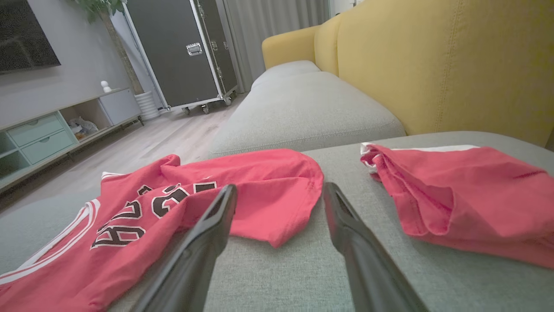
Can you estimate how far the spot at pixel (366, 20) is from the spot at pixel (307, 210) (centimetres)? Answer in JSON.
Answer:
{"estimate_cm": 88.7}
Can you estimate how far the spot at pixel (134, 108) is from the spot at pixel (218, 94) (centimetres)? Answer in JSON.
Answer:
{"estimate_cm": 106.3}
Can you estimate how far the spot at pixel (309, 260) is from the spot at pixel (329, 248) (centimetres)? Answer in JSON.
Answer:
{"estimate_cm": 2.2}
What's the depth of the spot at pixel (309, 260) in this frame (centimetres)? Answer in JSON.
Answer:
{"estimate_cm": 18.6}
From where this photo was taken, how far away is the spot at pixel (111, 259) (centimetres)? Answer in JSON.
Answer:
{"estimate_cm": 21.8}
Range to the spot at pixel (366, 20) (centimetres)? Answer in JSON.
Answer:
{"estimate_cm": 77.7}
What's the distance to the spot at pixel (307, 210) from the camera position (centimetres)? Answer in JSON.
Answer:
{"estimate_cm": 20.8}
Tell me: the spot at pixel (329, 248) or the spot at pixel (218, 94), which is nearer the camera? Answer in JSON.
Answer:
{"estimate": "spot at pixel (329, 248)"}
